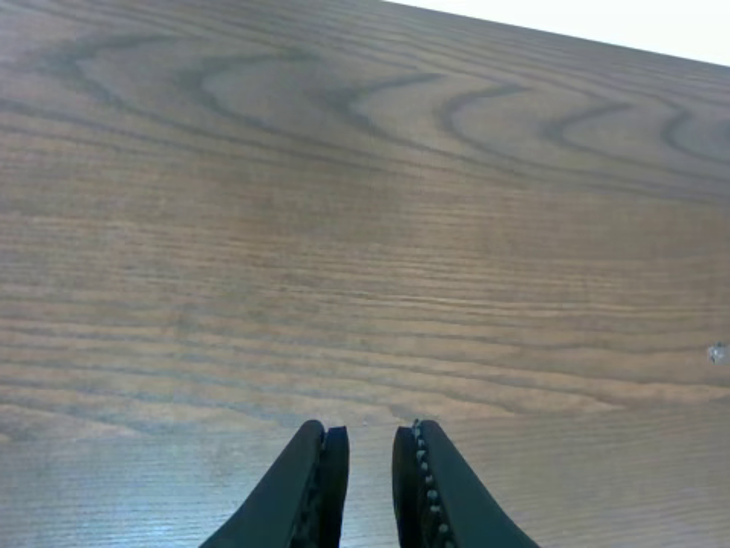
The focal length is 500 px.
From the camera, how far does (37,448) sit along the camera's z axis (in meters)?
0.300

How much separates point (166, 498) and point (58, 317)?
0.134m

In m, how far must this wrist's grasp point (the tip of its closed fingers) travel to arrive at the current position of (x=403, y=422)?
0.278

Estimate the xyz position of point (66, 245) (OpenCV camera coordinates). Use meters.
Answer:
(-0.196, -0.019, 0.326)

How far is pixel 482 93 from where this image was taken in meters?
0.434

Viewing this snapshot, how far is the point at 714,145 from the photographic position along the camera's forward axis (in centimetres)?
49.7

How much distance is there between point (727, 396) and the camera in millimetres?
442

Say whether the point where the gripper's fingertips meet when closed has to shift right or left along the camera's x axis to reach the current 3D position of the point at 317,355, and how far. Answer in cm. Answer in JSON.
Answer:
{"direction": "left", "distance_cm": 3.4}

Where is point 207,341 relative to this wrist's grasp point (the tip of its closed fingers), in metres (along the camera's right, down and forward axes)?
(-0.107, 0.012, 0.242)

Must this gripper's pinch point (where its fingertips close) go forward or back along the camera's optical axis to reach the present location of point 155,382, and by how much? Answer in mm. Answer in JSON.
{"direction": "forward", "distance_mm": 229}

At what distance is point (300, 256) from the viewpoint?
0.365m

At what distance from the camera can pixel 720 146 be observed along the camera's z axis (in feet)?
1.636

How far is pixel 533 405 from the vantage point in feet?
1.280

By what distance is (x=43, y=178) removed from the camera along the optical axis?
1.082 feet

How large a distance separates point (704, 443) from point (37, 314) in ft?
1.751

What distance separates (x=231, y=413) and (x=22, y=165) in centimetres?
21.6

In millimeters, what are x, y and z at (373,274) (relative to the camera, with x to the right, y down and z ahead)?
(7, 1, 376)

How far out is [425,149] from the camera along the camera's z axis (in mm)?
408

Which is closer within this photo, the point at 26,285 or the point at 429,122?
the point at 26,285

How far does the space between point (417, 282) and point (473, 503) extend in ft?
1.055

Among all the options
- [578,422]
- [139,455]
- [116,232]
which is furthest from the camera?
[578,422]

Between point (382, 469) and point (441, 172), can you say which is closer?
point (382, 469)

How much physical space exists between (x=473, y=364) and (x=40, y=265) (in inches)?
12.23

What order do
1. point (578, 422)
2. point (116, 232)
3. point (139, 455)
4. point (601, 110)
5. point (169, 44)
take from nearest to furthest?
point (139, 455)
point (116, 232)
point (169, 44)
point (578, 422)
point (601, 110)

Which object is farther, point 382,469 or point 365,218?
point 365,218

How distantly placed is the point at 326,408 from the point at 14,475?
0.629ft

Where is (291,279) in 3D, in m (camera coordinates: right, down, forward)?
(-0.053, 0.004, 0.360)
